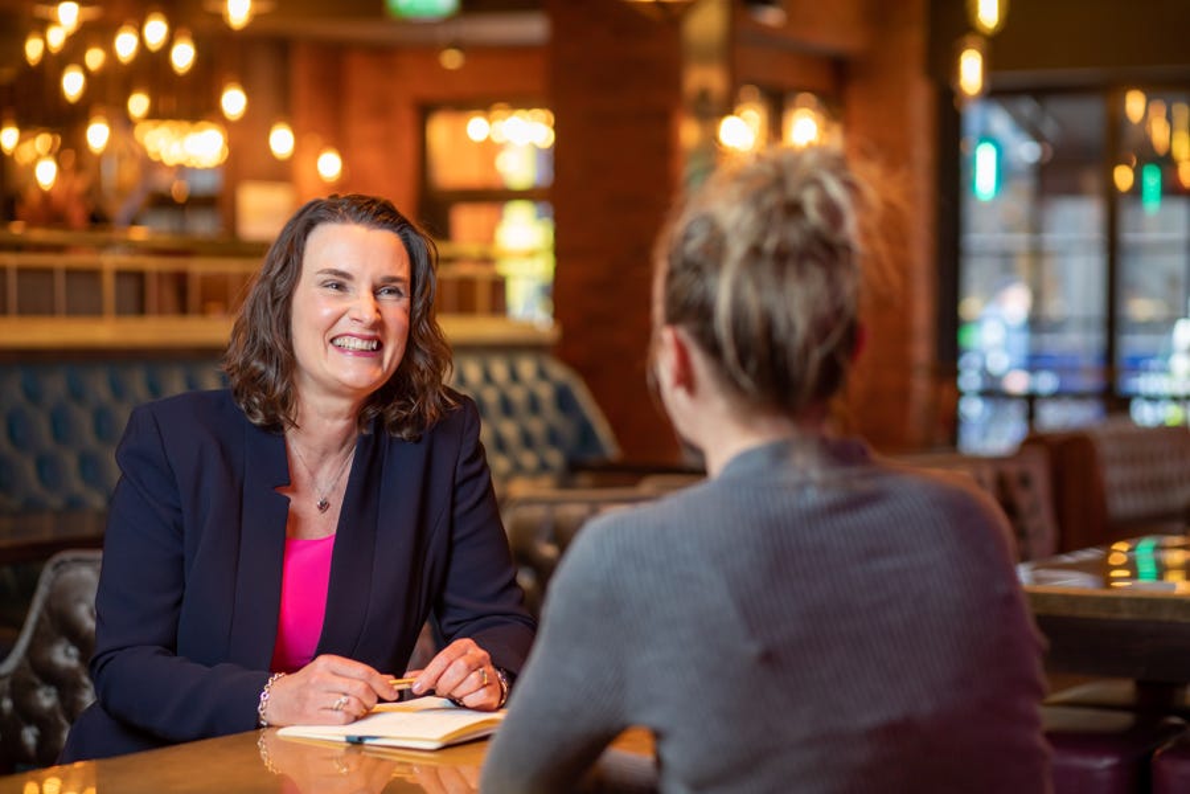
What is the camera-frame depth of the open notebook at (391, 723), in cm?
187.7
